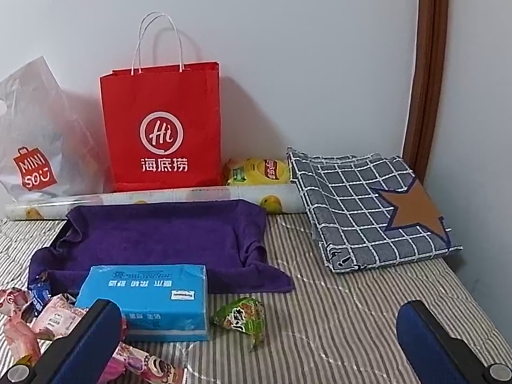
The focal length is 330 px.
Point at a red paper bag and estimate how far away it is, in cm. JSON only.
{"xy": [163, 113], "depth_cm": 56.8}
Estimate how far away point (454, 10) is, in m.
0.52
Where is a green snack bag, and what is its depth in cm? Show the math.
Position in the image: (243, 316)
Endpoints: (225, 305), (264, 331)
Size in pixels = √((264 - 225)² + (331 - 305)²) = 47 px
Actual size ≈ 5.3 cm
Distance from the camera = focal length · actual size / size in pixels = 330 · 5.3 / 47 = 37.2 cm
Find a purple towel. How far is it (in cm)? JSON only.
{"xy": [219, 236], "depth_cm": 55.6}
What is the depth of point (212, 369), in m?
0.33
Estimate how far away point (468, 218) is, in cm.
57.9
